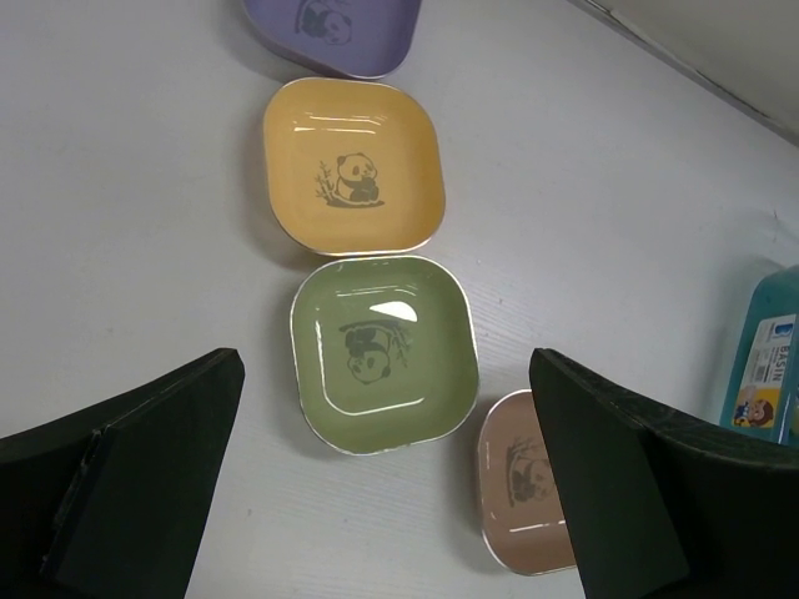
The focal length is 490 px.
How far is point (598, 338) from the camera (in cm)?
47.4
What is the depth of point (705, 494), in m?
0.065
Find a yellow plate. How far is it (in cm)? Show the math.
Location: (353, 162)
Opposite edges: (267, 170), (438, 161)
Size in pixels = sqrt((438 - 267)^2 + (170 - 161)^2) = 171 px
Physical size: about 14.1 cm
Depth = focal length * physical size / size in pixels = 490 * 14.1 / 171 = 40.4 cm
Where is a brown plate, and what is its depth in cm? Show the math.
Location: (526, 533)
Opposite edges: (492, 408), (536, 574)
Size in pixels = sqrt((536 - 492)^2 + (574 - 408)^2) = 172 px
Physical size: about 13.4 cm
Depth = focal length * physical size / size in pixels = 490 * 13.4 / 172 = 38.2 cm
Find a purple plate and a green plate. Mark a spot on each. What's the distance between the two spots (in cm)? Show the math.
Purple plate: at (351, 38), depth: about 42.7 cm
Green plate: at (381, 325), depth: about 39.6 cm
Gap in the image plane: about 25.3 cm
Depth gap = 42.7 - 39.6 = 3.1 cm
Distance = sqrt(gap in the image plane^2 + depth gap^2) = sqrt(25.3^2 + 3.1^2) = 25.5 cm
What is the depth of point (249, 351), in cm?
35.9
